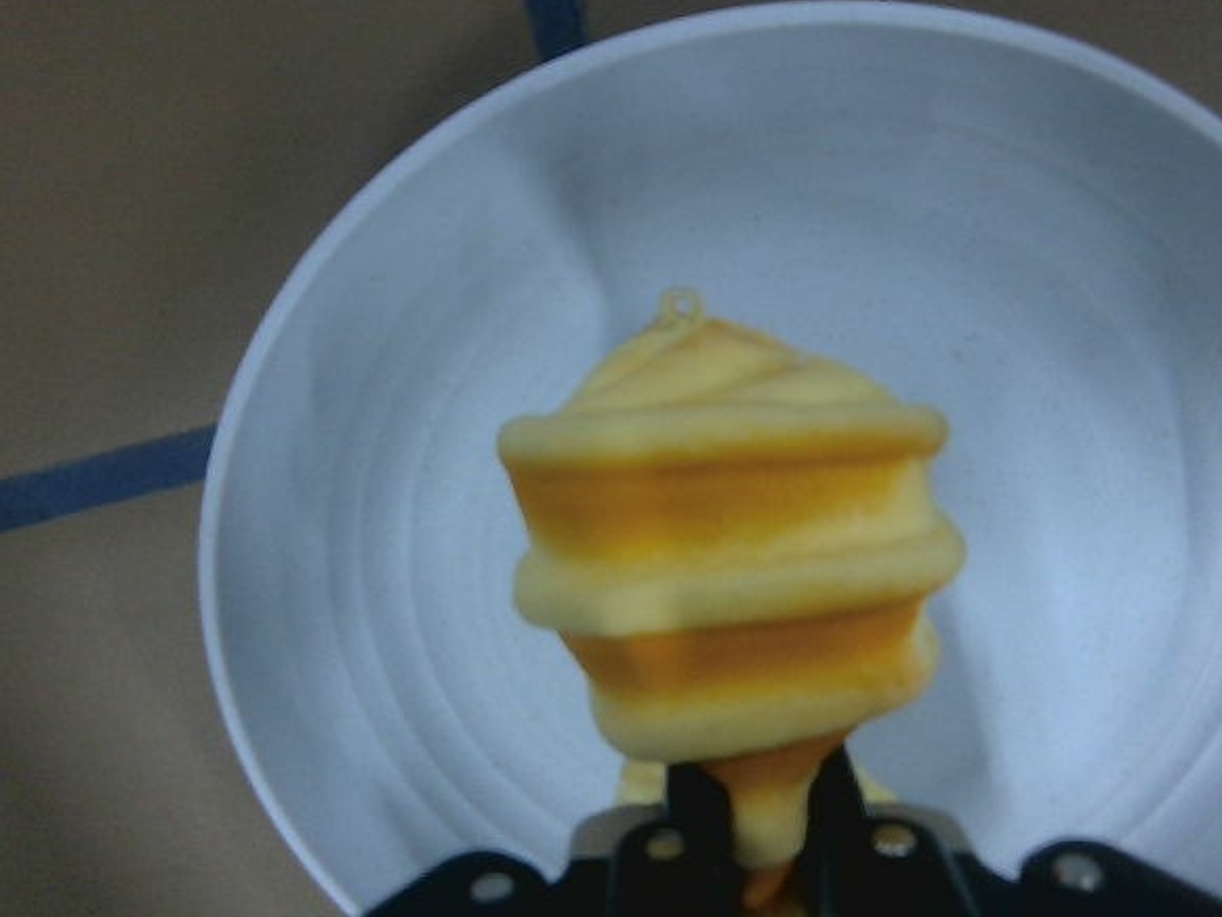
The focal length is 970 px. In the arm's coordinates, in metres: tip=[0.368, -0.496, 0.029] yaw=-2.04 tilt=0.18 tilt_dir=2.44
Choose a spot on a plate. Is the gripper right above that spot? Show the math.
Plate: pixel (964, 207)
Where the gripper would land: (746, 666)
Error right in the image ≈ 0.036 m
Error up in the image ≈ 0.089 m
Image right, in the arm's axes = (cos(yaw), sin(yaw)) = (cos(-2.04), sin(-2.04)) = (-0.452, -0.892)
Image up, in the arm's axes = (-sin(yaw), cos(yaw)) = (0.892, -0.452)
Move = error right × image right + error up × image up = 0.036 × (-0.452, -0.892) + 0.089 × (0.892, -0.452) = (0.063, -0.072) m
Target = tip + move = (0.368, -0.496) + (0.063, -0.072) = (0.431, -0.568) m
Distance to move = √(0.063² + (-0.072)²) = 0.096 m
Lined up (within 0.02 m)? 0.096 ≥ 0.02, so no
